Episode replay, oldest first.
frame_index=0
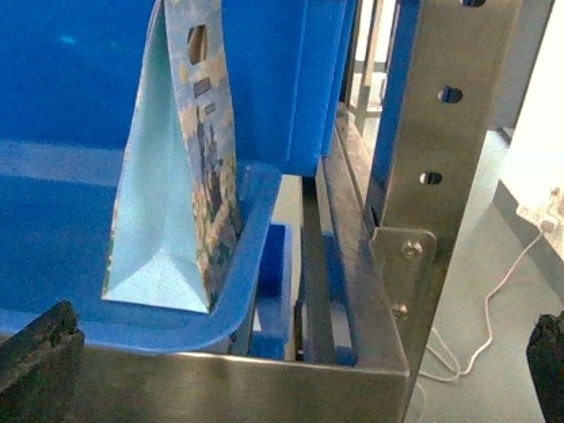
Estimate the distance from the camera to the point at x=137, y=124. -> 24.4 cm
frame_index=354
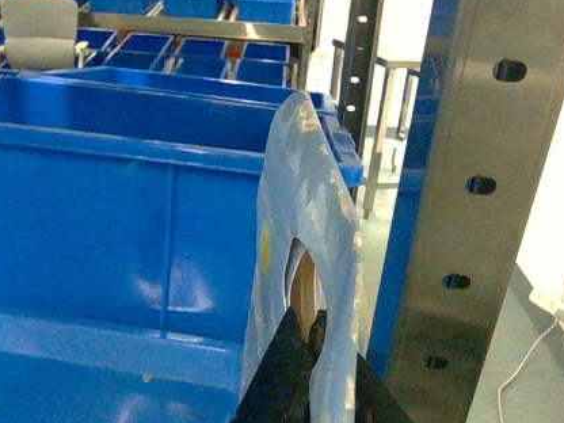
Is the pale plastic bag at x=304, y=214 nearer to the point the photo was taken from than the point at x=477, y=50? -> Yes
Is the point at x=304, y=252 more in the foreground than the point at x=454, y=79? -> Yes
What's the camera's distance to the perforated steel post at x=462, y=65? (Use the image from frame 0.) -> 28.3 cm
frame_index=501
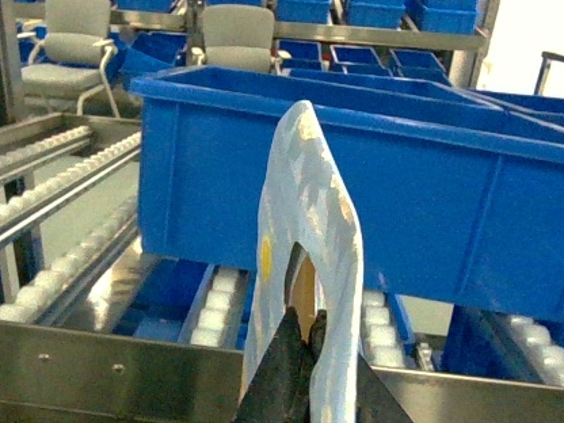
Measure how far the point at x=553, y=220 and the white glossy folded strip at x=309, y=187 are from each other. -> 47.4 cm
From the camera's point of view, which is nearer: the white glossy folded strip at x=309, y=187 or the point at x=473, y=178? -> The white glossy folded strip at x=309, y=187
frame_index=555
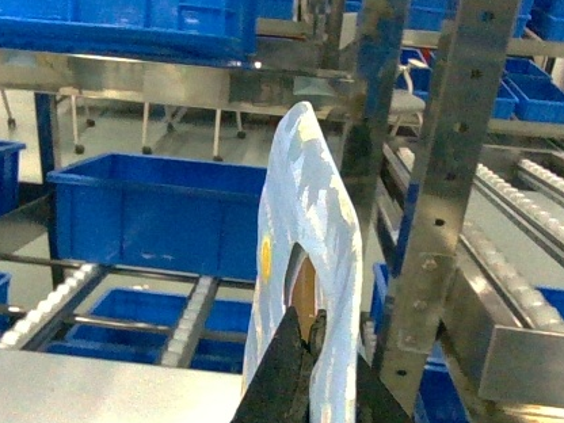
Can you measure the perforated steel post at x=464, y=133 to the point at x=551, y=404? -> 25.5 cm
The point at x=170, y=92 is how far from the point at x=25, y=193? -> 103.6 cm
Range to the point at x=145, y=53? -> 46.8 cm
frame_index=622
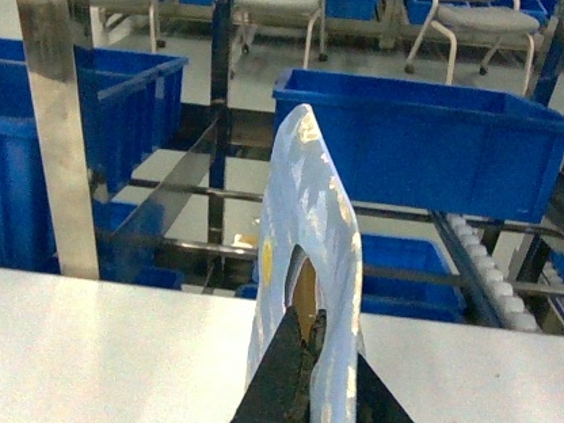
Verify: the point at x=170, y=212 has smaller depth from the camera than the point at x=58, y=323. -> No
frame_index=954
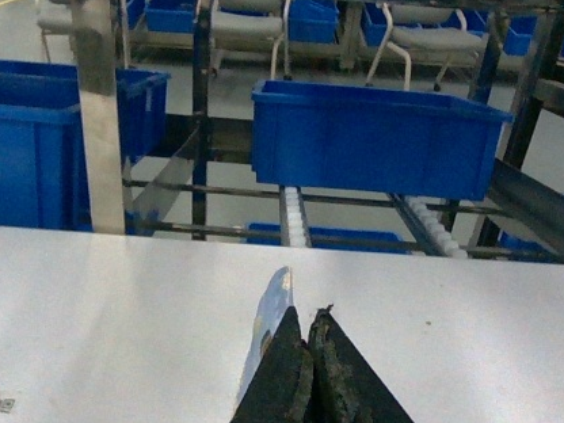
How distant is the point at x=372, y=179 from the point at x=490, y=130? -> 23.0 cm
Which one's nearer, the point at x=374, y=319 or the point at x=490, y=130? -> The point at x=374, y=319
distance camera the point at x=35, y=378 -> 42.9 cm
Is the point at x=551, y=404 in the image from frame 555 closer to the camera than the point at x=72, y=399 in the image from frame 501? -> No
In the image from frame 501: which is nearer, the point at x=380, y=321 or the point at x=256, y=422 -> The point at x=256, y=422
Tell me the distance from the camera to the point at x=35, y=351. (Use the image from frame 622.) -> 42.4 cm
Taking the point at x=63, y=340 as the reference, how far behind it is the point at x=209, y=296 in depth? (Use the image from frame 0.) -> 18.8 cm
